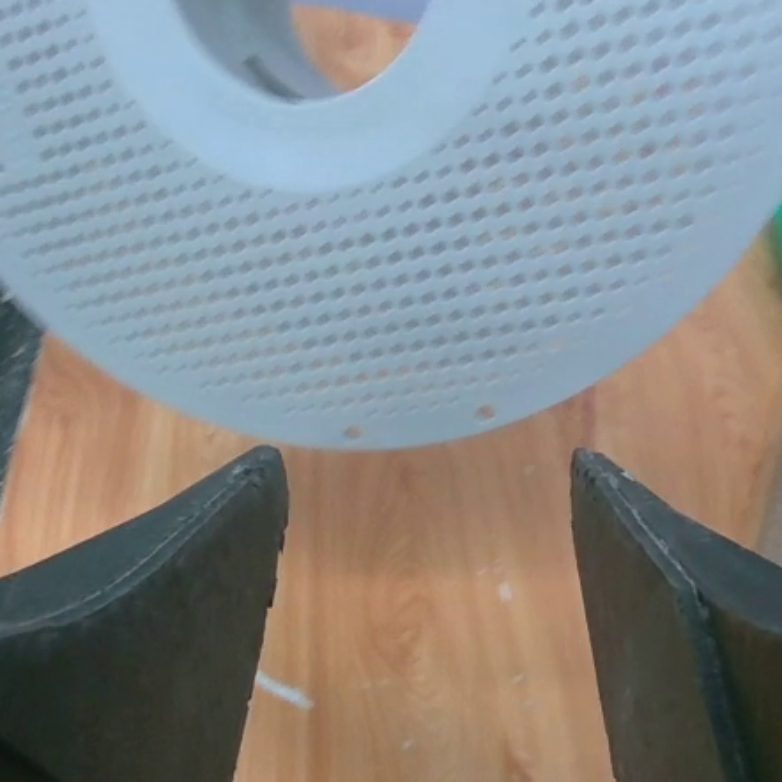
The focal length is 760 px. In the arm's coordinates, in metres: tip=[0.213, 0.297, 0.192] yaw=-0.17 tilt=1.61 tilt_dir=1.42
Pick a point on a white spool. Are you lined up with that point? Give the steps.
White spool: pixel (365, 266)
Going straight down, the gripper lands at: (312, 747)
Gap right in the picture ≈ -0.020 m, ignoring height (the point only appears right of the landing spot because of the viewpoint)
Gap up in the picture ≈ 0.031 m
Picture right, in the arm's axes = (cos(yaw), sin(yaw)) = (cos(-0.17), sin(-0.17)) = (0.986, -0.169)
Picture up, in the arm's axes = (-sin(yaw), cos(yaw)) = (0.169, 0.986)
Move = gap right × picture right + gap up × picture up = -0.020 × (0.986, -0.169) + 0.031 × (0.169, 0.986) = (-0.014, 0.034) m
Target = tip + move = (0.213, 0.297) + (-0.014, 0.034) = (0.199, 0.331) m
Distance to move = √((-0.014)² + 0.034²) = 0.037 m
Lined up (within 0.02 m)? 0.037 ≥ 0.02, so no
